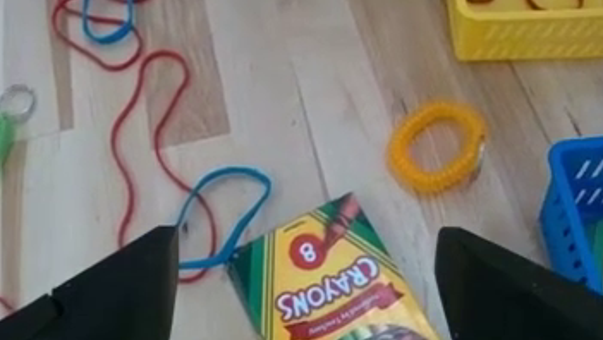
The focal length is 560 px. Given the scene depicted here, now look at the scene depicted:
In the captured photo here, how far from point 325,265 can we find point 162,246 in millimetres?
184

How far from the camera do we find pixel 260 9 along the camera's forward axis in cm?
35.0

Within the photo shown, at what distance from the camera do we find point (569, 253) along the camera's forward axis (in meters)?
0.251

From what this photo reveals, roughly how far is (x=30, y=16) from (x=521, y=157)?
31.4 centimetres

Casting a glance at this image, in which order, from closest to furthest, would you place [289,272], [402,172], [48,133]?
1. [289,272]
2. [402,172]
3. [48,133]

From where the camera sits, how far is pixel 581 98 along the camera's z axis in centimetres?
31.9

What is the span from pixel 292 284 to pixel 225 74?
0.440 ft

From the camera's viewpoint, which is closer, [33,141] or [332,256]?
[332,256]

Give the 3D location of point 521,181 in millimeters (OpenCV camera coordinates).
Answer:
(113, 6, 300)

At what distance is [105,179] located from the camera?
305mm

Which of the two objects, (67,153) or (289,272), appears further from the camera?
(67,153)

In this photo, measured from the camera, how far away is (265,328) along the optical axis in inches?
10.23

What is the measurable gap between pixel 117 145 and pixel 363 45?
15.6cm

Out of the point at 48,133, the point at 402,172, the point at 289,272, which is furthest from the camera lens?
the point at 48,133

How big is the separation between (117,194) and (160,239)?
219 millimetres

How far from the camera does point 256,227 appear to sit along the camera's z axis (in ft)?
0.957

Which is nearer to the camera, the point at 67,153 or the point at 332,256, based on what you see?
the point at 332,256

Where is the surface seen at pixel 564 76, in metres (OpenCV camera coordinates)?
(0.147, -0.053, 0.325)

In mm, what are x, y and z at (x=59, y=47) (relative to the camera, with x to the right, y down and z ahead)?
(-155, -78, 342)

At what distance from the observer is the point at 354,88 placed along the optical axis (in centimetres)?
32.5

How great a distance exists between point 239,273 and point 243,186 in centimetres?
5.1

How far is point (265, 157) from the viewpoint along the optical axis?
308 millimetres

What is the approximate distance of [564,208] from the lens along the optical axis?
23.5cm
